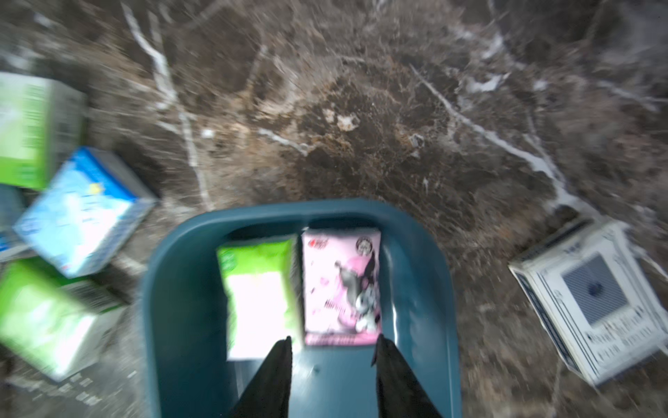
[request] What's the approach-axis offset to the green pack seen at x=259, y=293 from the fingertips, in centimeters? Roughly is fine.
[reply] Something like 5 cm.
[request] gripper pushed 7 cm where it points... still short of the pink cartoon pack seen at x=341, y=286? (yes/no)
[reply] No.
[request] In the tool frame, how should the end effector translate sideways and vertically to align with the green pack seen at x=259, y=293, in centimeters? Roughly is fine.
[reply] Aligning the claw with the green pack seen at x=259, y=293 in gripper coordinates takes 5 cm to the left and 2 cm down.
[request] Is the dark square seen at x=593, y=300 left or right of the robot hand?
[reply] From what I can see, right.
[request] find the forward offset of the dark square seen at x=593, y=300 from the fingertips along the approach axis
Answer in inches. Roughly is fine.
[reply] Around 2 in forward.
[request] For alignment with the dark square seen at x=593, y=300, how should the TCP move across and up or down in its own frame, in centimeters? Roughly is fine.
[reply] The gripper should go 18 cm to the right and 3 cm down.
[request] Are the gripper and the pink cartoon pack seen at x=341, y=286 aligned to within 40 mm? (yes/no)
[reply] Yes.
